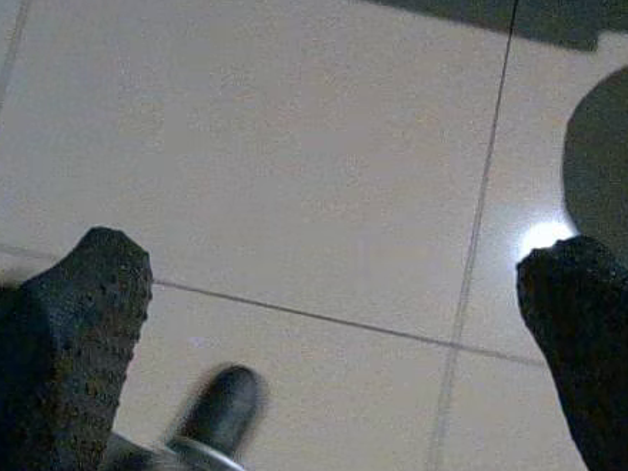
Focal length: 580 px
In camera coordinates, the spot at (281,456) has a depth of 60.1 cm.
In camera coordinates, the spot at (226,27) has a depth of 64.7 cm.
In camera coordinates, the spot at (343,383) has a depth of 61.2 cm.
In camera coordinates, the spot at (398,129) has a depth of 65.6 cm.
In camera coordinates, the spot at (475,184) has a depth of 66.1 cm.
In camera coordinates, the spot at (89,454) has a depth of 7.6 cm.
From where the picture was taken, the spot at (585,393) is about 8.4 cm away.
